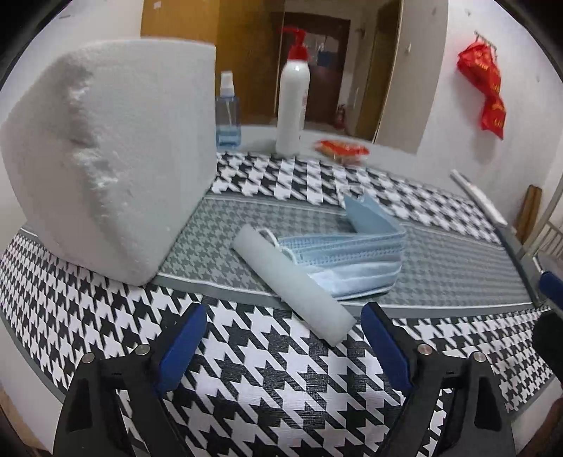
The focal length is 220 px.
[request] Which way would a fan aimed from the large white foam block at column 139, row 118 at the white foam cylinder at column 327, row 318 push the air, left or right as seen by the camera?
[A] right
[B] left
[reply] A
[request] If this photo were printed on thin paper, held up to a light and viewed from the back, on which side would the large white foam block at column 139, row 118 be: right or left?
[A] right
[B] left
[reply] A
